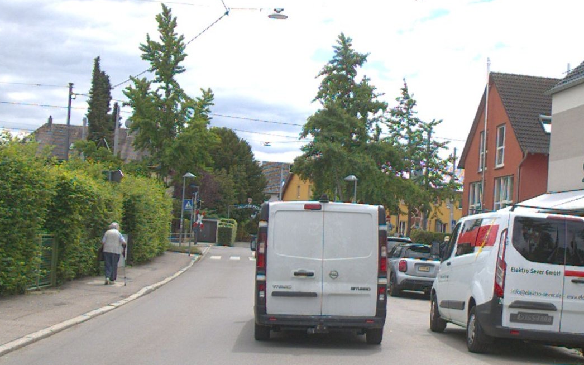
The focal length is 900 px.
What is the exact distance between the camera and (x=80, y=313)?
15.9 meters

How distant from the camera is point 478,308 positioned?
1242cm

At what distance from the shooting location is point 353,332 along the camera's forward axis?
11.9 m

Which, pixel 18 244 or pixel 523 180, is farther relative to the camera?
pixel 523 180

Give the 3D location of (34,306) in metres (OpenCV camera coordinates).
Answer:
(-4.65, 2.14, 16.59)

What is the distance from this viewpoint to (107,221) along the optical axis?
83.7 feet

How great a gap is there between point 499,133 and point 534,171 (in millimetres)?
4493

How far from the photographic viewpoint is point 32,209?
17525 mm

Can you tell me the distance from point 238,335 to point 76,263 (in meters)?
10.3

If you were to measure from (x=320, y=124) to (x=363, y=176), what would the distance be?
29.2 ft

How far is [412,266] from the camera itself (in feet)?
79.1

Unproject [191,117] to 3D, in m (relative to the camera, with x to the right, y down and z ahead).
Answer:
(-6.00, -3.71, 55.09)

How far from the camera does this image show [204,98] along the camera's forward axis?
57.3m

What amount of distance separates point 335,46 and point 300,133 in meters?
5.88

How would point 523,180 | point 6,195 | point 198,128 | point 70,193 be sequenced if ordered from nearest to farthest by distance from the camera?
point 6,195 < point 70,193 < point 523,180 < point 198,128

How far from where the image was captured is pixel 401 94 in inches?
2510

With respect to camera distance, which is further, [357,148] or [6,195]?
[357,148]

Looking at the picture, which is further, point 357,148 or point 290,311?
point 357,148

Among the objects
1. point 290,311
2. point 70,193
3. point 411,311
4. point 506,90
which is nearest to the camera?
point 290,311

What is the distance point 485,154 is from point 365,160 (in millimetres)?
6593

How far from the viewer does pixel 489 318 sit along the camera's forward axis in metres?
11.9

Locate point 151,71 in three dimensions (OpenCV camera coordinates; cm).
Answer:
(-829, -623, 5434)

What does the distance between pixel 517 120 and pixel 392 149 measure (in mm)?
10300
